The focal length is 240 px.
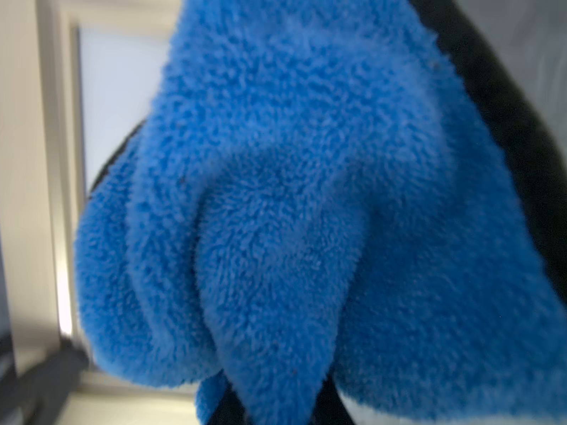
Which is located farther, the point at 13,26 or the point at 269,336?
the point at 13,26

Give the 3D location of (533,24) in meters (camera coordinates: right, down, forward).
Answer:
(0.100, -0.071, 0.099)

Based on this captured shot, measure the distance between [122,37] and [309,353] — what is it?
130 millimetres

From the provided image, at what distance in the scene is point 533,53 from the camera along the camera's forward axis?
102 millimetres

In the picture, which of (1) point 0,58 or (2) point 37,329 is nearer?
(1) point 0,58

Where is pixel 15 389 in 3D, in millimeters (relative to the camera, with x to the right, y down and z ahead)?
(-112, 69, 96)

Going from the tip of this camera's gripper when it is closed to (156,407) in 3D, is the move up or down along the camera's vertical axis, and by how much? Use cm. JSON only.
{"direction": "down", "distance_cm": 5.2}

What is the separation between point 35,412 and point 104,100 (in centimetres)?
12.7

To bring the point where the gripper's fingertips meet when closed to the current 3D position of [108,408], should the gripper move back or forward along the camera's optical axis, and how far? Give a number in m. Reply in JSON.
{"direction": "forward", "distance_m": 0.029}

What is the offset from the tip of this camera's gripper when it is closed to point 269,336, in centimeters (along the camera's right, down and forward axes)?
(-0.5, -2.1, -3.4)

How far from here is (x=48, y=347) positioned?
0.11 meters

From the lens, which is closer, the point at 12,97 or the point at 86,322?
the point at 86,322

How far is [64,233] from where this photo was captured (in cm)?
10.3

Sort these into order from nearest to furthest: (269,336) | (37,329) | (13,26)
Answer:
(269,336) < (13,26) < (37,329)

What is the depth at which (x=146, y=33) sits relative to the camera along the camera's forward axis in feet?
0.31

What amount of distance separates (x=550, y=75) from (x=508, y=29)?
27 millimetres

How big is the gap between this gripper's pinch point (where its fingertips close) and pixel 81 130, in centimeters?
12.6

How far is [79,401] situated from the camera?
12.1cm

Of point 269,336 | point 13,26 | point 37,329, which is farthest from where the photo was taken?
point 37,329

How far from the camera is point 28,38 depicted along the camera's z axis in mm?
88

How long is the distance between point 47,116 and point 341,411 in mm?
144

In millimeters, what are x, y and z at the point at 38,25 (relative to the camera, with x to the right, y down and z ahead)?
(-95, -67, 87)

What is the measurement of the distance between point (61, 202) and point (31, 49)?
5.7 cm

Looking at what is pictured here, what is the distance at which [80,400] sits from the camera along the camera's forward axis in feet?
0.40

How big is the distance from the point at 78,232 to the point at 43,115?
0.214 feet

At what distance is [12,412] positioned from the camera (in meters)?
0.09

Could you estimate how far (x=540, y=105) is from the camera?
106 mm
